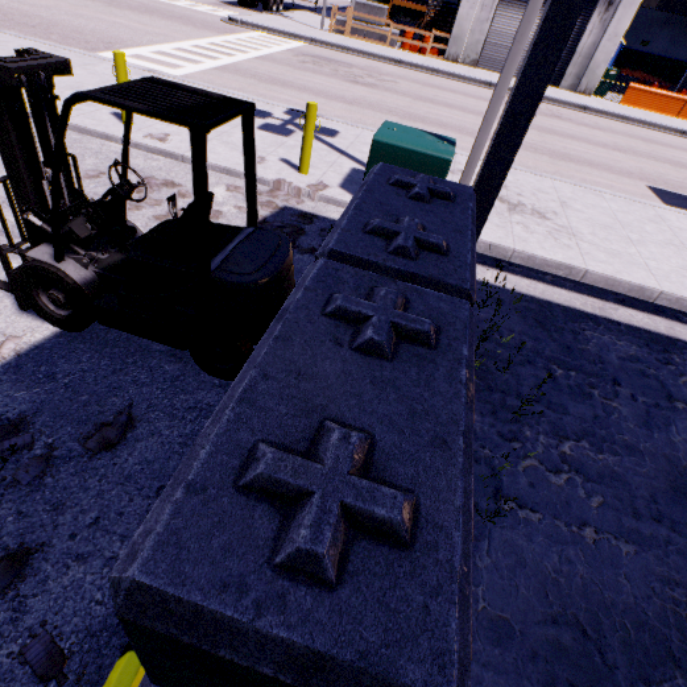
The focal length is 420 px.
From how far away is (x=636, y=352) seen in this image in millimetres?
6900

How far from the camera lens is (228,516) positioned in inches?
47.2

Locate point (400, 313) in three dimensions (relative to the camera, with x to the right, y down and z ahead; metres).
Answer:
(0.27, -0.14, 2.09)

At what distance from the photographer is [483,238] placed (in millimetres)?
7661

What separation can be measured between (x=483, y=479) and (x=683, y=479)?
102 inches

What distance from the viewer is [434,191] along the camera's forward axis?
3.59m

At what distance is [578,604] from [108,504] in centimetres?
418

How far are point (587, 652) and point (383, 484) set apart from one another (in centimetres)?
369

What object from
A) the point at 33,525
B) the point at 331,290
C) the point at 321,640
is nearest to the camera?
the point at 321,640

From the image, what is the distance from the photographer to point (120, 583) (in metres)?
1.03

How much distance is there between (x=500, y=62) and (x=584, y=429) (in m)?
28.8

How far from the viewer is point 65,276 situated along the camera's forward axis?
3.73 meters

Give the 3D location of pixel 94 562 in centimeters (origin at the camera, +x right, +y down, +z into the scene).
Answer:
(-166, 146, 263)

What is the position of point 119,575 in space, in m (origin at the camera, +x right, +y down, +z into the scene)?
(-0.59, 0.61, 1.04)

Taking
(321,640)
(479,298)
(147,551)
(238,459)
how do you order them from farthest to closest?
(479,298) > (238,459) > (147,551) > (321,640)

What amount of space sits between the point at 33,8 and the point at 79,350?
21619 mm

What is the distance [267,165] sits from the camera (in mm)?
8312

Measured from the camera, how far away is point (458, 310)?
232 centimetres

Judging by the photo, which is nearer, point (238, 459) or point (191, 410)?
point (238, 459)

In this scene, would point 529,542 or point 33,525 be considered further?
point 529,542

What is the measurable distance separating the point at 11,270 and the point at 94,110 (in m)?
6.83

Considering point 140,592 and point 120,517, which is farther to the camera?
point 120,517

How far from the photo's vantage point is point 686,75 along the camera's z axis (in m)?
31.5
